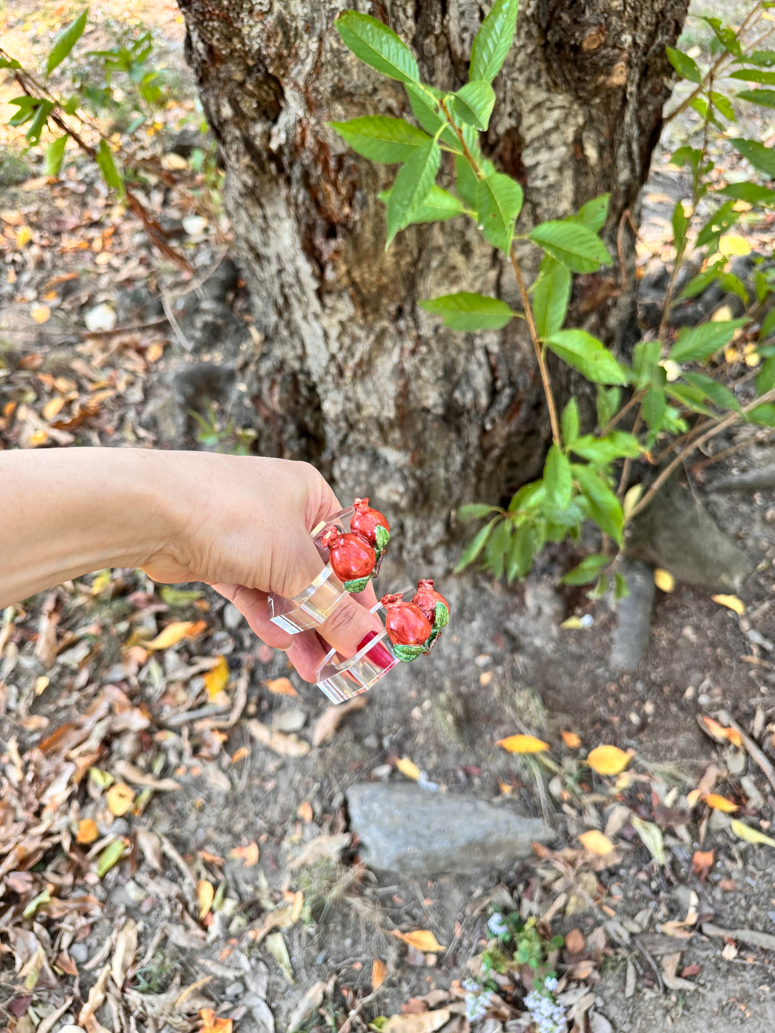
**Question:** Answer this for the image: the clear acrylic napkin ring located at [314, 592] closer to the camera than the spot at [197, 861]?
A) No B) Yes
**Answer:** B

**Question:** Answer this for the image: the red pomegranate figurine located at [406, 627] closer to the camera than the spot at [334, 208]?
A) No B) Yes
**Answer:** B

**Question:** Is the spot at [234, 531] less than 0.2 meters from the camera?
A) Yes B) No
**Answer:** B

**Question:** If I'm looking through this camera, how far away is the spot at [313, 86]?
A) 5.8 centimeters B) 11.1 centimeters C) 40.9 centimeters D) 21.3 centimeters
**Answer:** C

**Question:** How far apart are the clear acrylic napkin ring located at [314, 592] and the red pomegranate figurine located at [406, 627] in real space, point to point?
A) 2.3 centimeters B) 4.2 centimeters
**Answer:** B

